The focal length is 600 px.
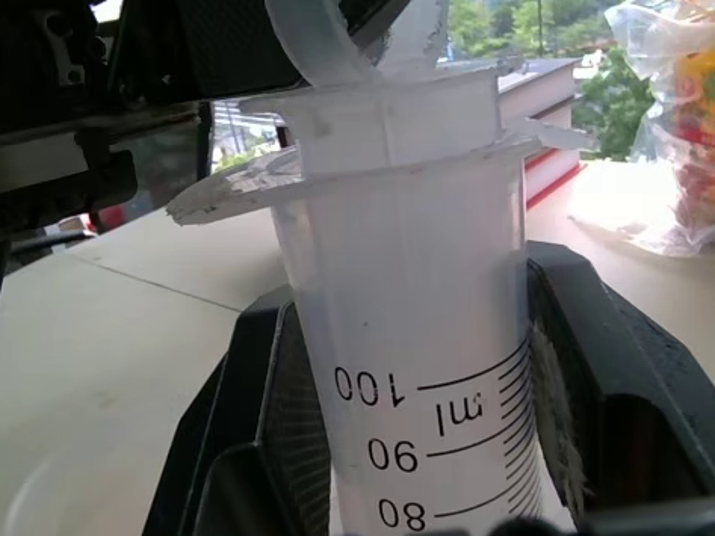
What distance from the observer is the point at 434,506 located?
0.083 m

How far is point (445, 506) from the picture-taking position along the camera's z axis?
0.083 m

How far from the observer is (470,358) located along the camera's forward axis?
0.079m

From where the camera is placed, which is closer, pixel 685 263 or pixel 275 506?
pixel 275 506

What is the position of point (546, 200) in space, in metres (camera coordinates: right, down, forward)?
(0.188, -0.068, 0.594)

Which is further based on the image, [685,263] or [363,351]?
[685,263]

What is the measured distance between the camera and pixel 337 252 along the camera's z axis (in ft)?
0.250

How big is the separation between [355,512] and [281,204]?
0.047m

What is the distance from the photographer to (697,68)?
0.374 meters

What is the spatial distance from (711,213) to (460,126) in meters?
0.411

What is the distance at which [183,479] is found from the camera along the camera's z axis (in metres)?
0.063

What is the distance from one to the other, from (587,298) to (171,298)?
470mm

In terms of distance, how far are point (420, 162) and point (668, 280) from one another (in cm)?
41.3

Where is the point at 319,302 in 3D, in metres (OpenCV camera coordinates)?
(-0.005, 0.005, 0.080)

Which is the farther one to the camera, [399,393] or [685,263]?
[685,263]

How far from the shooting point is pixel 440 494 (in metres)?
0.083

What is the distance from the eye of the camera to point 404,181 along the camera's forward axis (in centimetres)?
7.2

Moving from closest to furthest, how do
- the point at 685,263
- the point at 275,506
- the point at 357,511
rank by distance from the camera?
the point at 275,506 → the point at 357,511 → the point at 685,263

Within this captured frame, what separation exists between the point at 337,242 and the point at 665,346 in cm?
4.0

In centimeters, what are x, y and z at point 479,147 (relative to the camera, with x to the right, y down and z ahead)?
(1.5, -1.5, 7.3)

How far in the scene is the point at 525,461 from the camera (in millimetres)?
88

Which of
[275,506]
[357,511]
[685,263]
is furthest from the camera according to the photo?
[685,263]

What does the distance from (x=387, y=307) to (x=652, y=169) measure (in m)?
0.442
